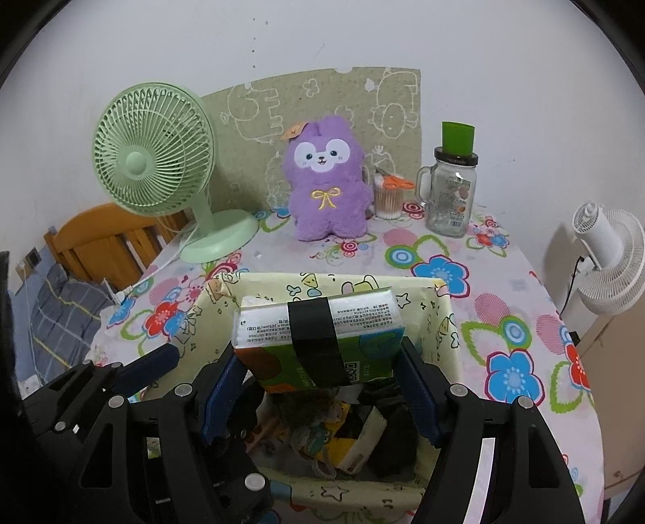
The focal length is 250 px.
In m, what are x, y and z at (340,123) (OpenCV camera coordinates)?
(0.036, -0.272, 0.382)

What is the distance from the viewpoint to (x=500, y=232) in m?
0.375

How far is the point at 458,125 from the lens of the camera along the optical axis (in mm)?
274

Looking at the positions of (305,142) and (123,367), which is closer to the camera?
(123,367)

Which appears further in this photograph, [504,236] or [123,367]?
[504,236]

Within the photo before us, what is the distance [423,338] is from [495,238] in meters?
0.315

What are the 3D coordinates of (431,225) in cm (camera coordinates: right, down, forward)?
(19.1, -8.6, 39.0)

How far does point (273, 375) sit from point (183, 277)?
35.2 centimetres

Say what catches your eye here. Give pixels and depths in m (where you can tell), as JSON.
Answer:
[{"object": "black tape band", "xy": [313, 335]}, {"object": "yellow bow", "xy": [327, 190], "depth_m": 0.370}, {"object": "pale yellow cartoon-print fabric box", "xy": [448, 323], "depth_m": 0.145}]

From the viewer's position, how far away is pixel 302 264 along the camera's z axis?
37.2cm

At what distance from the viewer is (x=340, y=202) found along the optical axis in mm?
373

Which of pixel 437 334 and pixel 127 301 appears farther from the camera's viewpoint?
pixel 127 301

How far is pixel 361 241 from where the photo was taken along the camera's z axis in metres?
0.397

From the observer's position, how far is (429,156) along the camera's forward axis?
0.422 m

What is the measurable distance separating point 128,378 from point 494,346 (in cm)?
32.7

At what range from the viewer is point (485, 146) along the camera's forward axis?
0.379 metres

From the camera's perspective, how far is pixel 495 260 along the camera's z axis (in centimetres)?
32.1

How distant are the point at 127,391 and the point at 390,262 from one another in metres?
0.340
